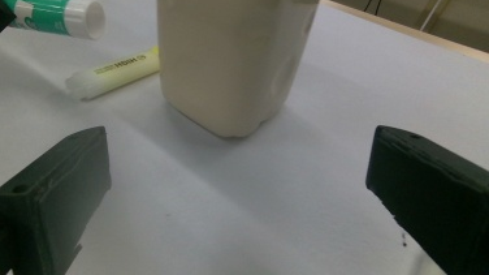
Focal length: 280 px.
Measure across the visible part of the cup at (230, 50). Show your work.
Physical size: about 9.2 cm
Edge pixels: (160, 50), (303, 50)
Size in the image = 303 - 160 = 143 px
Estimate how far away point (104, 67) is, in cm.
22.5
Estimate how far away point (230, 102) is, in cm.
16.9
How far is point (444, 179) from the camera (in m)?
0.066
